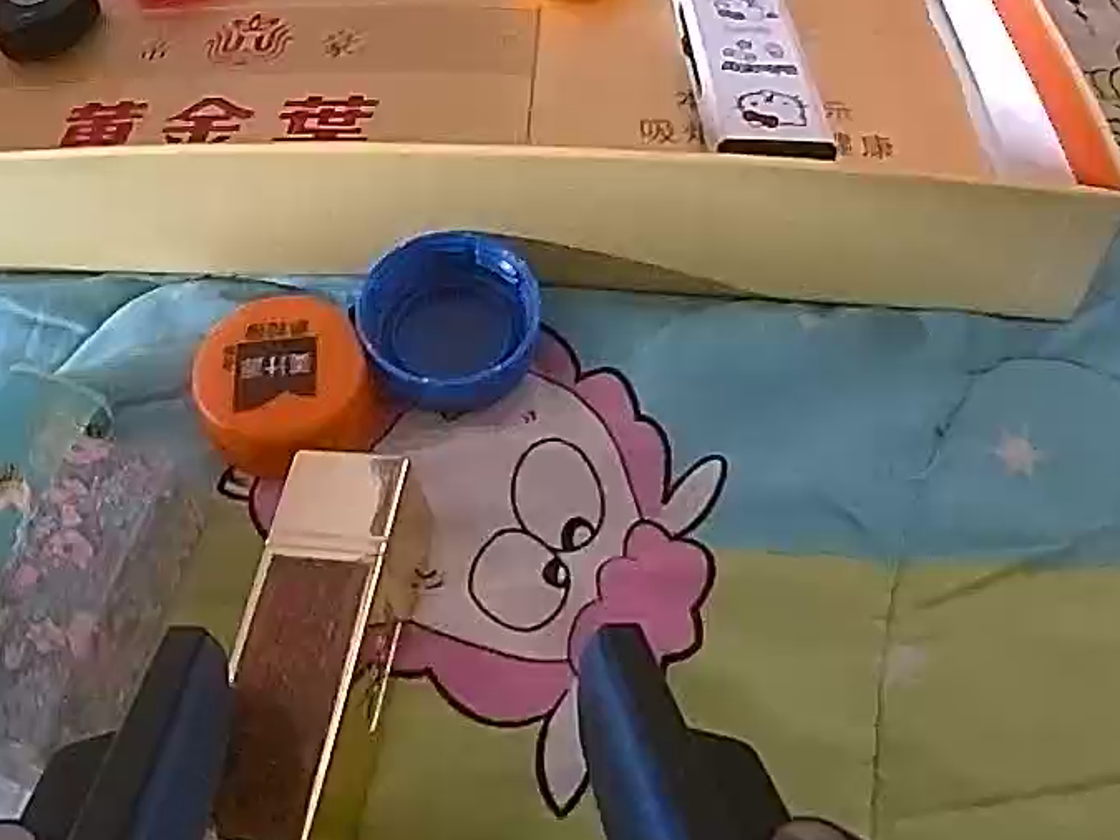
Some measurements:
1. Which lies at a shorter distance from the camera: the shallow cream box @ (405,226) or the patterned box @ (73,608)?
the patterned box
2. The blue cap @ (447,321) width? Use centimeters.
approximately 3.1 centimeters
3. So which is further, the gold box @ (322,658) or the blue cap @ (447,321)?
the blue cap
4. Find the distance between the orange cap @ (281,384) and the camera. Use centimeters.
approximately 16.4 centimeters
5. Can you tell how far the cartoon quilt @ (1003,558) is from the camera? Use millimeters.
approximately 142 millimeters
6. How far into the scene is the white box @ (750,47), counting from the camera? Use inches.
approximately 8.0 inches
